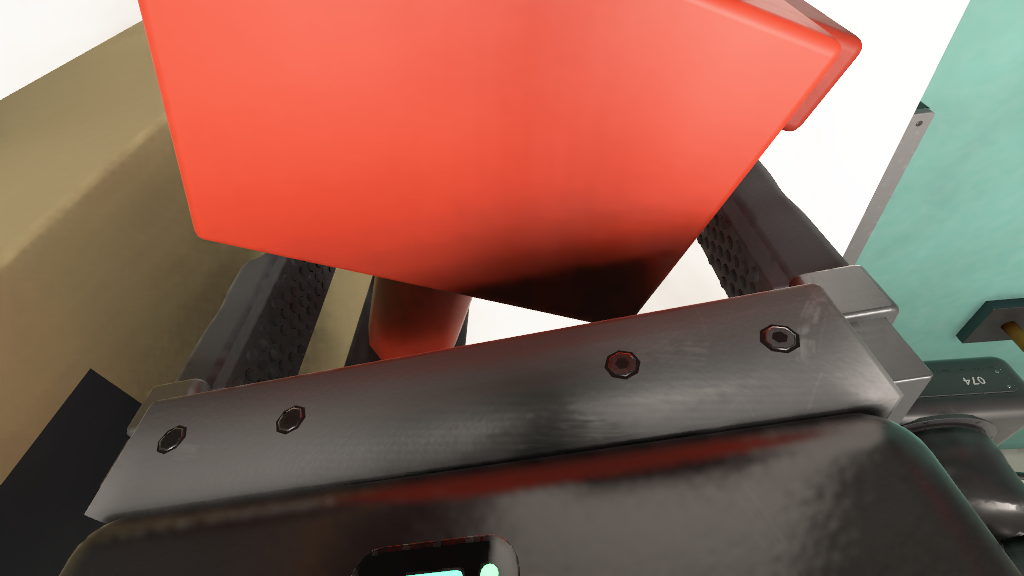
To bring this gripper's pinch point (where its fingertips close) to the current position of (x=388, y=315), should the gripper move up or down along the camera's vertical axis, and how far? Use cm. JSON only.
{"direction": "down", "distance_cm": 4.2}

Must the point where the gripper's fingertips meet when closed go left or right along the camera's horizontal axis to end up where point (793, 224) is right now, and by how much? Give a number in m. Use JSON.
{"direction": "right", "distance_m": 0.064}

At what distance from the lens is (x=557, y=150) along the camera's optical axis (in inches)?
2.81

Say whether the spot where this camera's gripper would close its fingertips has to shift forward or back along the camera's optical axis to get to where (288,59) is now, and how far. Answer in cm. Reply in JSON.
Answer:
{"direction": "back", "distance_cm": 8.8}

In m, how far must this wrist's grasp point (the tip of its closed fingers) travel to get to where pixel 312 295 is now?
0.065

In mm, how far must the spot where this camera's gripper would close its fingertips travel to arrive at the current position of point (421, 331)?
52

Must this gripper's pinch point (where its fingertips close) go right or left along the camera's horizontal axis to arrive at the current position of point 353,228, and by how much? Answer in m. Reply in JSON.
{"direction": "left", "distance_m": 0.021}

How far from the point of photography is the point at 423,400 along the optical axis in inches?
2.64

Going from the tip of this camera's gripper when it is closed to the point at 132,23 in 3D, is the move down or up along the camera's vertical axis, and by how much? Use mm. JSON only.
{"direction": "up", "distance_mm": 99}

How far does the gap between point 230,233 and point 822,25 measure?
4.08 inches

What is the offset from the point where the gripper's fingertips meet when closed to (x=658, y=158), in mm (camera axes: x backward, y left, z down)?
(78, -31, 14)

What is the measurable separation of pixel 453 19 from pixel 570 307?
5.9 cm

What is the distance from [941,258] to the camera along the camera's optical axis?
1.473 meters

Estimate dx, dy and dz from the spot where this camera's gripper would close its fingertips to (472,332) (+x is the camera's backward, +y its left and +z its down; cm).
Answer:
(-25.8, 2.8, 7.4)

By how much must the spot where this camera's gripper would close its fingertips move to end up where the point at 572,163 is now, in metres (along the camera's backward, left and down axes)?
(0.077, -0.017, 0.014)

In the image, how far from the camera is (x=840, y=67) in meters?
0.072

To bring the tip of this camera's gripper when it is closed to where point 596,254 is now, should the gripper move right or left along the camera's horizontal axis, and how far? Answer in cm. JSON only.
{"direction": "right", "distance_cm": 2.4}

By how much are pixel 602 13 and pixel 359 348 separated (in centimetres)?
13.0

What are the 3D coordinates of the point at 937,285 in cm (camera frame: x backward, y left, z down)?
(-156.2, -145.0, -0.9)

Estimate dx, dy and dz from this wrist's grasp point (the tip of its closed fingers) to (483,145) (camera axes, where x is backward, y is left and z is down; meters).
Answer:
(0.080, -0.003, 0.012)
